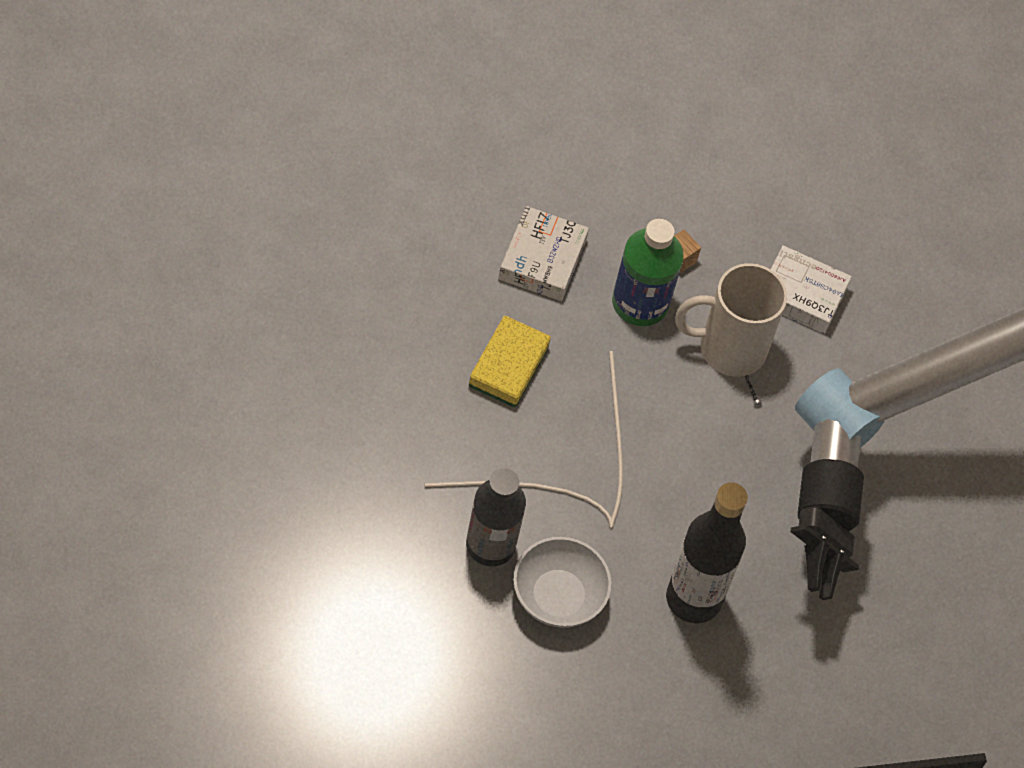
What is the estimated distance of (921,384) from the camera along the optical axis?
284.7cm

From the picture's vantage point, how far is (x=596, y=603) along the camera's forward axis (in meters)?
2.84

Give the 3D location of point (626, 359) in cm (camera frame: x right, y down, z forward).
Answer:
(12.5, -2.7, 300.6)

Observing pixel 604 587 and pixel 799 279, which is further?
pixel 799 279

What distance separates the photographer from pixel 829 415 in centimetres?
286.9

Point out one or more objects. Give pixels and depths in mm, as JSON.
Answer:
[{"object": "bottle", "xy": [709, 558], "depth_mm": 2733}]

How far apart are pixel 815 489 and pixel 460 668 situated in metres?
0.41

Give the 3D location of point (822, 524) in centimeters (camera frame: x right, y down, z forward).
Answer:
(31.6, 14.3, 280.4)

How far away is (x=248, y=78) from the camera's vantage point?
3139 mm

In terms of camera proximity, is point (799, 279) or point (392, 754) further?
point (799, 279)

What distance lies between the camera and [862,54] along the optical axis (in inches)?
127.84

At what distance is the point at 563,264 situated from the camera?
9.931 feet

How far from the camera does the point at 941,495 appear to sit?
296.3cm

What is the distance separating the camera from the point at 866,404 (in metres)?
2.86

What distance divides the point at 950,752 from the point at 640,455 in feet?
1.49

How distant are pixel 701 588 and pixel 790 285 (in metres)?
0.42

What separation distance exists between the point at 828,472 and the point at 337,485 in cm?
51.3
